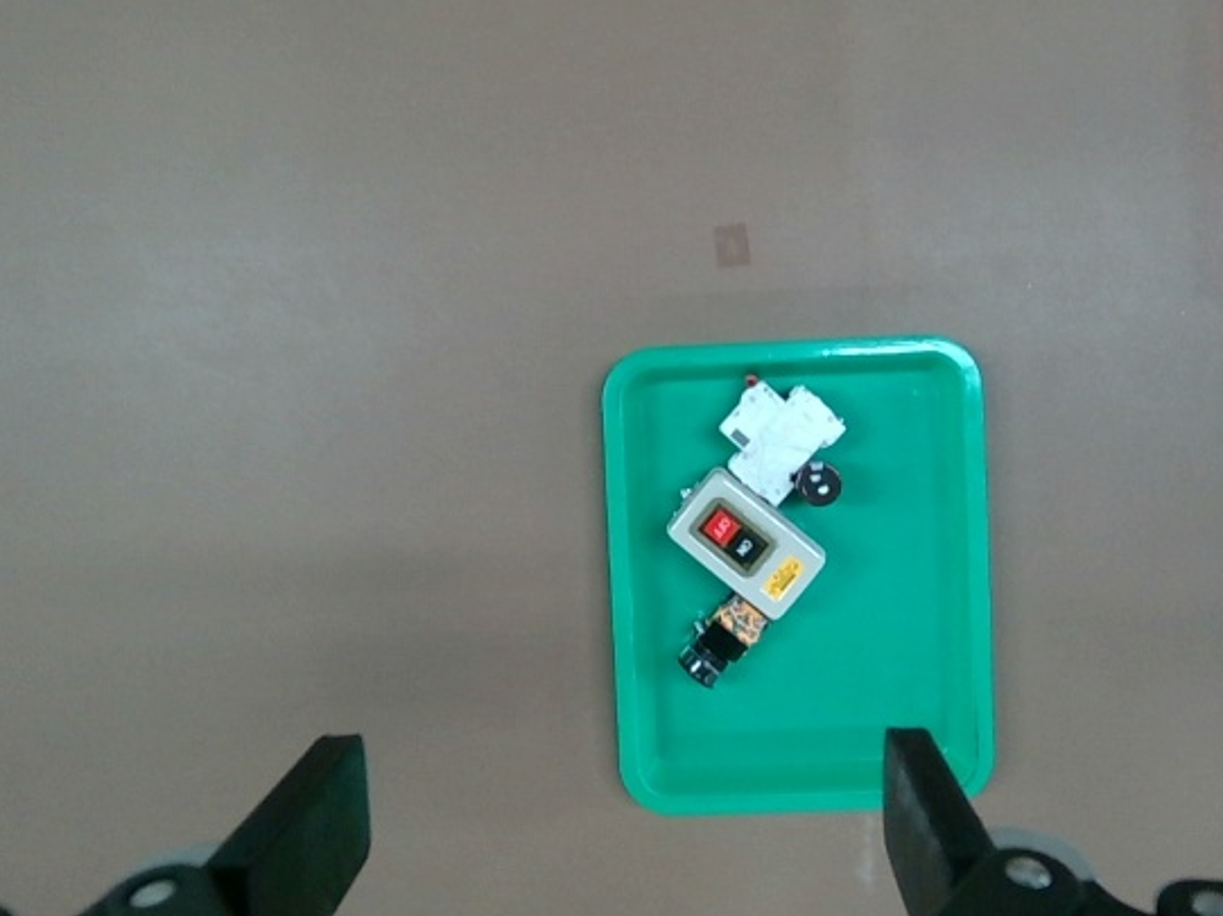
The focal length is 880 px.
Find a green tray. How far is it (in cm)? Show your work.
Pixel: (882, 650)
Edge pixels: (790, 342), (808, 810)
Size in the image = sqrt((808 - 790)**2 + (810 - 342)**2) = 468 px
True size ~ 33.0 cm
Depth = focal length * true size / size in the image = 880 * 33.0 / 468 = 62.1 cm
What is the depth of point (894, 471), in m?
0.631
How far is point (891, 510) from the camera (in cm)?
63.2
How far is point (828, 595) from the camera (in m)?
0.636
